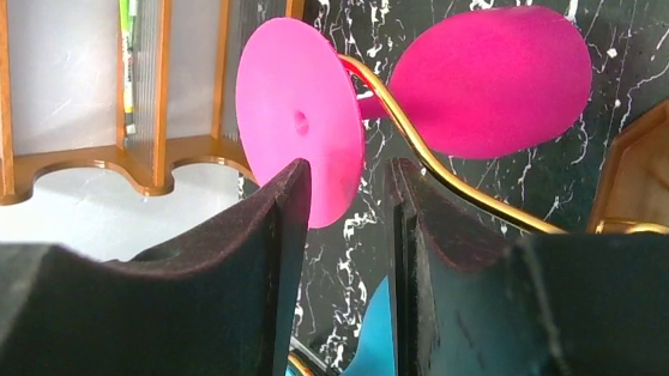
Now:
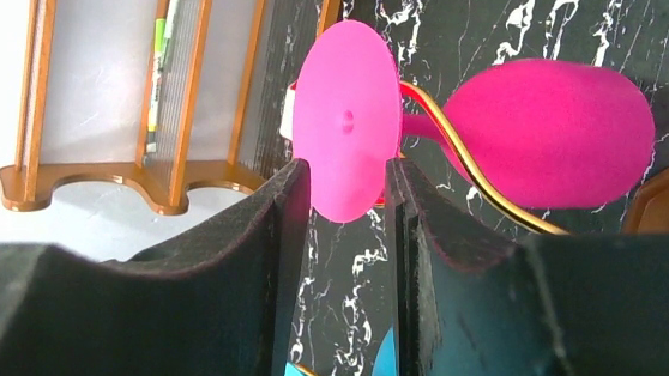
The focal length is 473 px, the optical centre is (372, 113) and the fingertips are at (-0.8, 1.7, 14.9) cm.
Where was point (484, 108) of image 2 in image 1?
[431, 72]
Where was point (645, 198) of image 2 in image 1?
[622, 146]
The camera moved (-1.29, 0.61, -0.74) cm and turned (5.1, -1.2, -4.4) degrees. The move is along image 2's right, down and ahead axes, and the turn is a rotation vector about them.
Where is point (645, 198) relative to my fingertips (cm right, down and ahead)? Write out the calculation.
Same point in image 1: (622, 146)
Lens distortion: small, but the shift is too small to rely on once the turn is undone
Depth ≈ 32.7 cm
Right of the camera ≈ 19.1 cm
Down from the camera ≈ 5.9 cm
Offset = (right, down, depth) - fingertips = (19.1, 5.9, 32.7) - (-0.8, 1.7, 14.9) = (19.9, 4.2, 17.8) cm
Is that point where the fingertips would close? no
